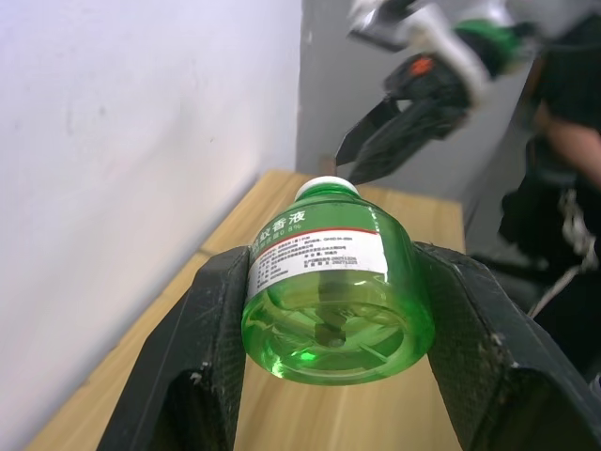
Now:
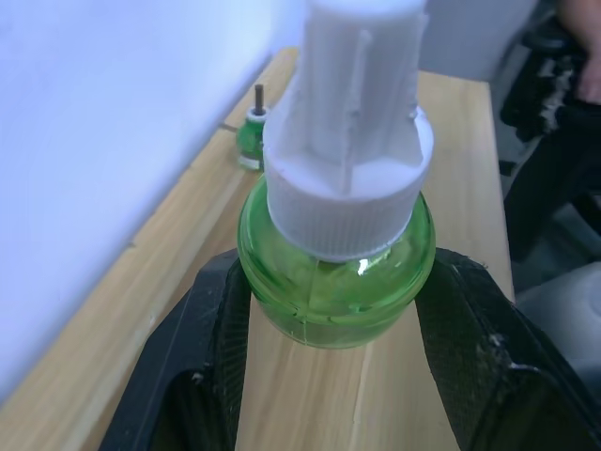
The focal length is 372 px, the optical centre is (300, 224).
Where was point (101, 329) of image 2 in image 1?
out of view
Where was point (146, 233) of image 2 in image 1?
[103, 363]
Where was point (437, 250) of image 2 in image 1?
on the gripper
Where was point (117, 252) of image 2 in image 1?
[72, 383]
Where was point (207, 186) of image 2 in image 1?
hidden
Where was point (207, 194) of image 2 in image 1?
hidden
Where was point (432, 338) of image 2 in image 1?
on the gripper
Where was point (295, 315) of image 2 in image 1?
moved
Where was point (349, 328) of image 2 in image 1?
moved
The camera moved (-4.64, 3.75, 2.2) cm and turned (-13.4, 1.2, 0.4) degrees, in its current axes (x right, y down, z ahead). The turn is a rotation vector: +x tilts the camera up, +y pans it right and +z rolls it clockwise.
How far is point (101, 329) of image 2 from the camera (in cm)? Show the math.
In image 1: out of view, so can't triangulate
Depth by eye ≈ 24.6 cm
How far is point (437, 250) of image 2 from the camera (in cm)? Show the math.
In image 1: it moves with the camera, so can't triangulate
Depth by eye ≈ 8.3 cm
